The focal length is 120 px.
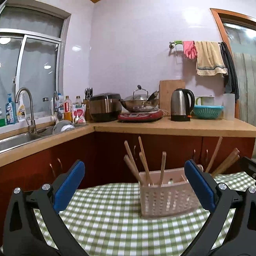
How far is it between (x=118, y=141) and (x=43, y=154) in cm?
48.3

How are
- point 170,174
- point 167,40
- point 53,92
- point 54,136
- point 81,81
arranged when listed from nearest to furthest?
point 170,174 < point 54,136 < point 167,40 < point 53,92 < point 81,81

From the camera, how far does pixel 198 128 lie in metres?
0.573

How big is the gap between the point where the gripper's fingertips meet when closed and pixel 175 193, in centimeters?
20.8

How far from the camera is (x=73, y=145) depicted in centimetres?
70.7

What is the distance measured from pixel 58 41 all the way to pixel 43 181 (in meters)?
1.566

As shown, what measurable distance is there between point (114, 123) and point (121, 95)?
57.0 cm

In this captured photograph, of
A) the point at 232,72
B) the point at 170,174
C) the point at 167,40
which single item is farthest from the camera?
the point at 167,40

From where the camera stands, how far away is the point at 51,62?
1.154 meters

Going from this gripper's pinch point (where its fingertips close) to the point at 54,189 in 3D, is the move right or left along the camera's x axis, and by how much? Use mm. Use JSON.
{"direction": "left", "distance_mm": 62}

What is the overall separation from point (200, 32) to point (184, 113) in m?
0.953

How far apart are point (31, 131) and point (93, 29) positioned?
1.665 metres

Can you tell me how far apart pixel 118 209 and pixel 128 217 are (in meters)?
0.048

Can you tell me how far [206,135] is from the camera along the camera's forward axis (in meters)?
0.531

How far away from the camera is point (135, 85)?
1.254 m

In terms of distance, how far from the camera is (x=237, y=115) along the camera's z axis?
782 mm

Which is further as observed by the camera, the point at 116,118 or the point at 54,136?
the point at 116,118

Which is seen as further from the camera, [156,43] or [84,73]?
[84,73]

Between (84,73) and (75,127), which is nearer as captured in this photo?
(75,127)

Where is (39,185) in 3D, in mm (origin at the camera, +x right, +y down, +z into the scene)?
(-466, 294, 451)

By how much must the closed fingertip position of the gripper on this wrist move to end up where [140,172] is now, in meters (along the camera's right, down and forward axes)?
(0.027, 0.089, 0.186)

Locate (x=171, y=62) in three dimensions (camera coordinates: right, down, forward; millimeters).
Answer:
(430, -657, 1027)

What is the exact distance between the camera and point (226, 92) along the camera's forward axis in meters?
0.778

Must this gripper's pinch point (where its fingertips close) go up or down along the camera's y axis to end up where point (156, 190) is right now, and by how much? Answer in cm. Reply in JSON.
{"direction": "down", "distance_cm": 11.4}

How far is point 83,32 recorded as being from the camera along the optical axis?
1.270 m

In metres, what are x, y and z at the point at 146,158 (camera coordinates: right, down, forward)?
(0.113, 0.188, 0.734)

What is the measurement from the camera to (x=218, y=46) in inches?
27.51
